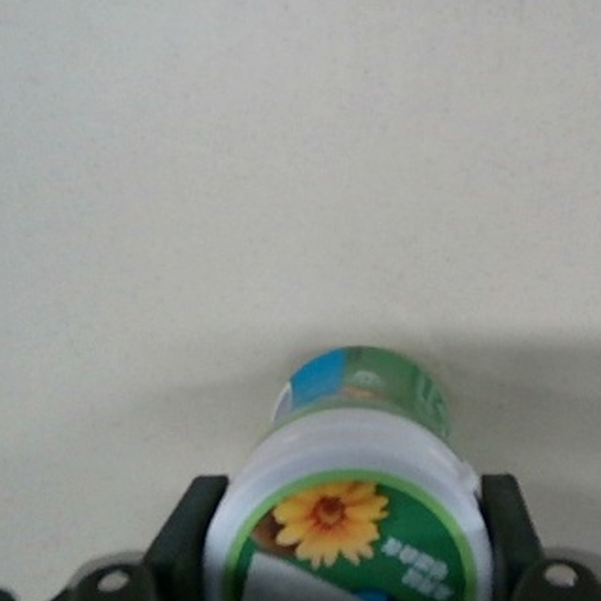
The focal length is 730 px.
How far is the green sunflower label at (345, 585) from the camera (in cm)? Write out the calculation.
Physical size ≈ 4.4 cm
Opposite edges: (226, 585), (474, 585)
Size in pixels = 474 − 226 = 248 px
Distance = focal length × physical size ÷ size in pixels = 730 × 4.4 ÷ 248 = 13.0 cm
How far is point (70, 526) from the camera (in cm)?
21.6
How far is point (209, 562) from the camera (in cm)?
12.7
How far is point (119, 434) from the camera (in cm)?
21.4
